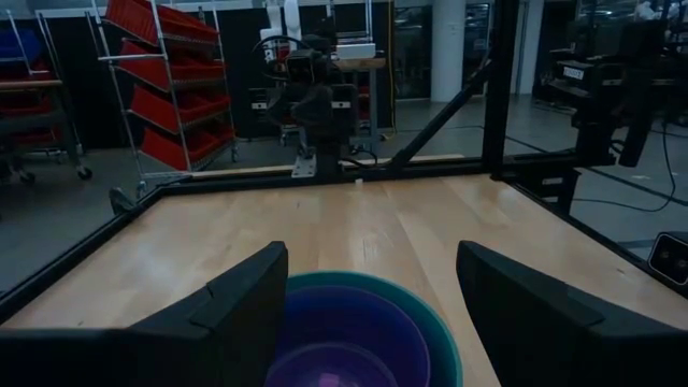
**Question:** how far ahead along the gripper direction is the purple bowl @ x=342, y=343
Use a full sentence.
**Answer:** The approach-axis offset between the TCP and the purple bowl @ x=342, y=343 is 10 cm.

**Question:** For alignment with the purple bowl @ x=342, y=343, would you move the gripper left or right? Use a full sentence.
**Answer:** Measured against the claw, the purple bowl @ x=342, y=343 lies left.

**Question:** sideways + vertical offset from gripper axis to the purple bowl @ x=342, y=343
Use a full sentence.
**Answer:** Aligning the claw with the purple bowl @ x=342, y=343 in the gripper frame takes 1 cm to the left and 13 cm down.

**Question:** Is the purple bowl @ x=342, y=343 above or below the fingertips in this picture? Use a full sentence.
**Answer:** The purple bowl @ x=342, y=343 appears below the fingertips in the picture.

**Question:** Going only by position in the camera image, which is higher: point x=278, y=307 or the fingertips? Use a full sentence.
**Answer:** In the camera image, the fingertips appear higher than point x=278, y=307.

